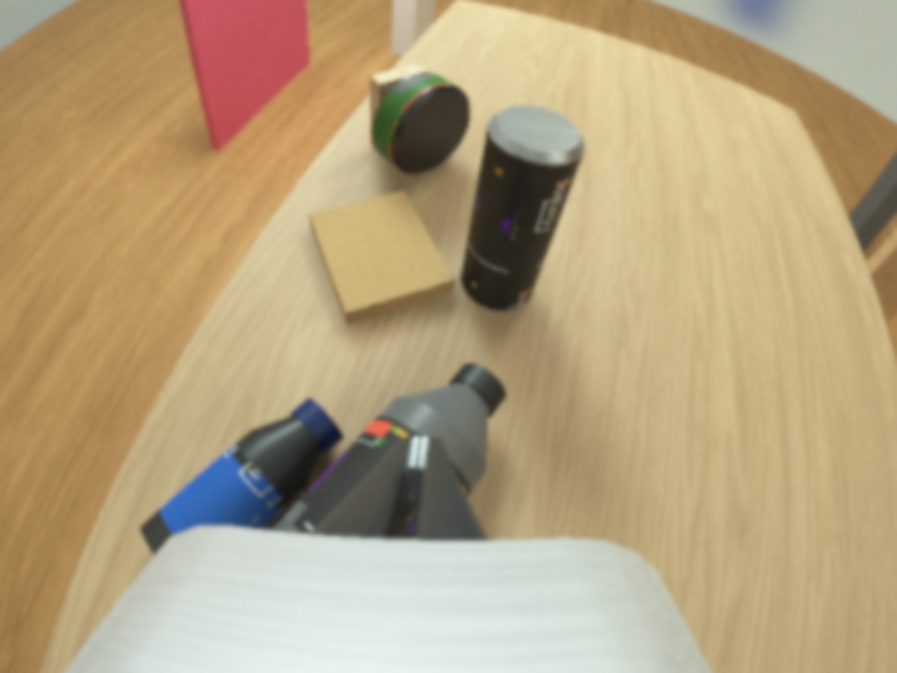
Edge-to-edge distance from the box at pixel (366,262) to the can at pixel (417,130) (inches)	0.9
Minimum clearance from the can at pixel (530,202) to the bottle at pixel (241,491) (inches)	5.1
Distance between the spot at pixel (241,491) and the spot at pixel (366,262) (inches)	6.9
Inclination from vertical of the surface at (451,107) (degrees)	0
